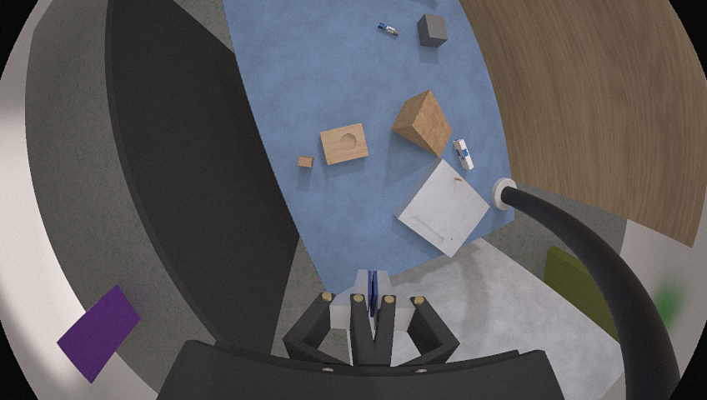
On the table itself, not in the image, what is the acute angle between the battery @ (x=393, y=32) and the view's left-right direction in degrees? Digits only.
22
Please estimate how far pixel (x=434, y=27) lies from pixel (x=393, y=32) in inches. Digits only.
4
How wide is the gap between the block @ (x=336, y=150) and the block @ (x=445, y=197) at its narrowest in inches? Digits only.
5
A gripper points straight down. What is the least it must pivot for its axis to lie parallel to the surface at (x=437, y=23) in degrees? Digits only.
90
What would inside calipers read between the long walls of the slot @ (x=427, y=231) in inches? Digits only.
1
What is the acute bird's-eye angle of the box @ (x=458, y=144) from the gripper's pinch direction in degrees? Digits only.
58
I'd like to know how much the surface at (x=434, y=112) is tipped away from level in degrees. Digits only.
45
